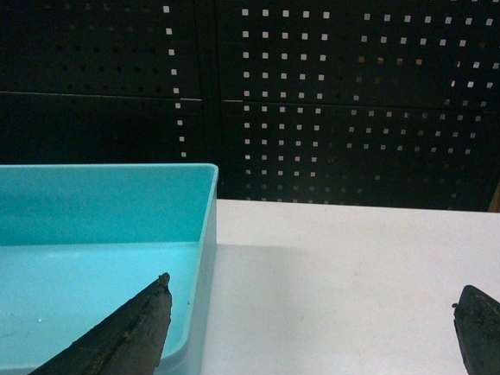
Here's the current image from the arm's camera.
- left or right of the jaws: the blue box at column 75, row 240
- left
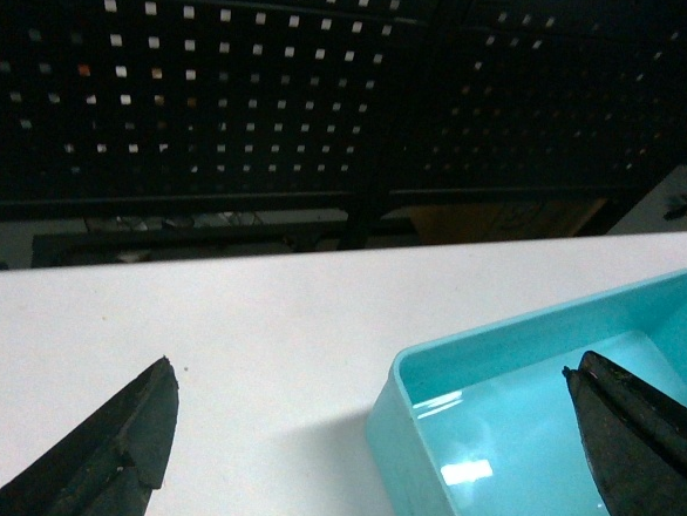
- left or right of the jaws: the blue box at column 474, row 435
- right
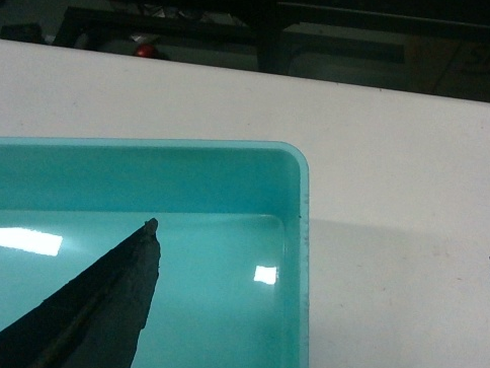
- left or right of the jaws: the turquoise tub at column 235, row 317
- left
